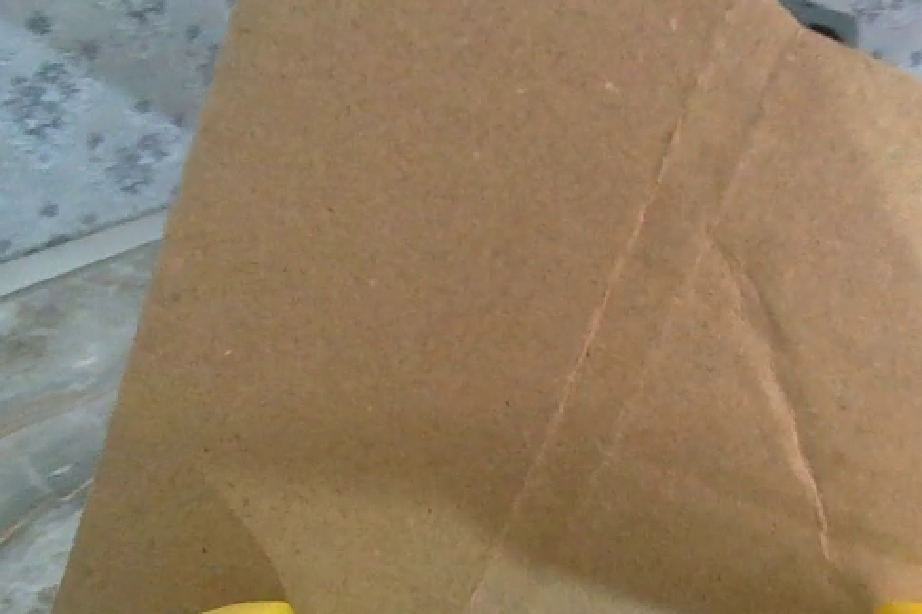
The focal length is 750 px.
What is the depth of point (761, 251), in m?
0.083
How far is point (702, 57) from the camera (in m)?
0.077
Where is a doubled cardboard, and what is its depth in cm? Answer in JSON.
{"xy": [607, 339], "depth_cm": 8.6}
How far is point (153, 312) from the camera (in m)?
0.085
